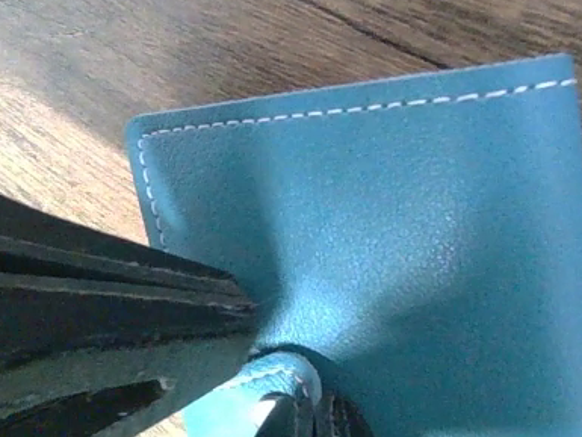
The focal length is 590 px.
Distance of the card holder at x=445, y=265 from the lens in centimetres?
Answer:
The depth is 7.7 cm.
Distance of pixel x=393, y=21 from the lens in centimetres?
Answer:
The depth is 8.7 cm.
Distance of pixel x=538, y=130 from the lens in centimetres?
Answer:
The depth is 6.9 cm.
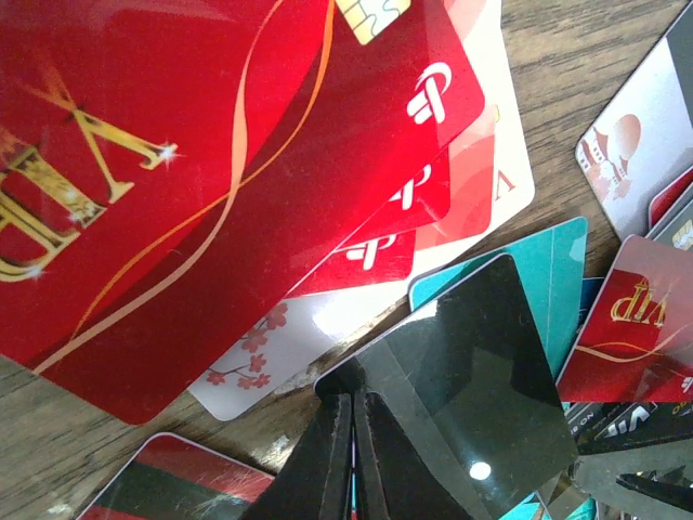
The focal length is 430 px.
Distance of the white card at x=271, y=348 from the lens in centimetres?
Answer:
The depth is 8.2 cm.
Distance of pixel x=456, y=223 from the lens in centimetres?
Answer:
The depth is 9.0 cm.
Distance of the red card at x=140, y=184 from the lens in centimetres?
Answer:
The depth is 5.9 cm.
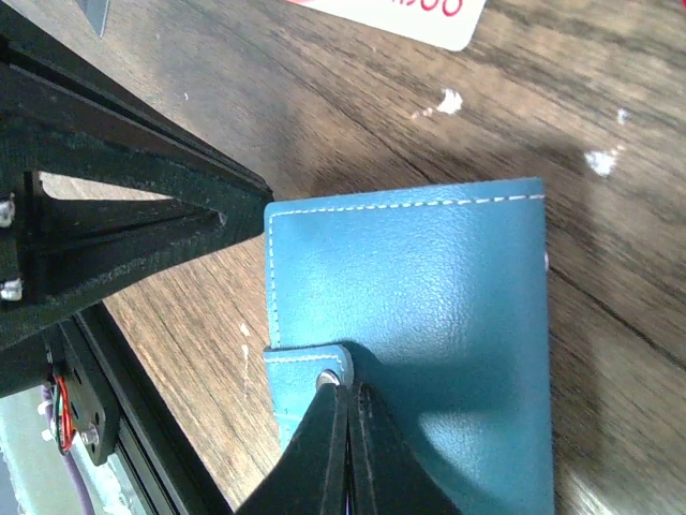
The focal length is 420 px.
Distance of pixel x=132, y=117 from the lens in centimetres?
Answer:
The depth is 9.7 cm.
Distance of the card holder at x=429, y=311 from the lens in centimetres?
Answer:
The depth is 8.1 cm.
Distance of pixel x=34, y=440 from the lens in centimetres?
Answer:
The depth is 47.7 cm.
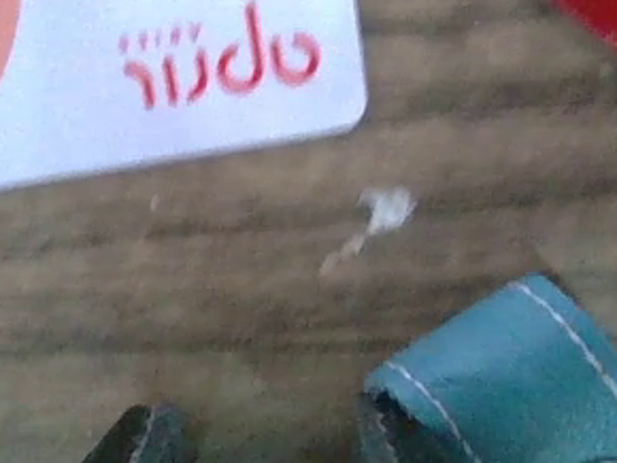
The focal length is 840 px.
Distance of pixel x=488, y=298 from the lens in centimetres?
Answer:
The depth is 9.6 cm.
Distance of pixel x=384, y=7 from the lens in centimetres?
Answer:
The depth is 8.5 cm.
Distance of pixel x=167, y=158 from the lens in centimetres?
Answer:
The depth is 8.7 cm.
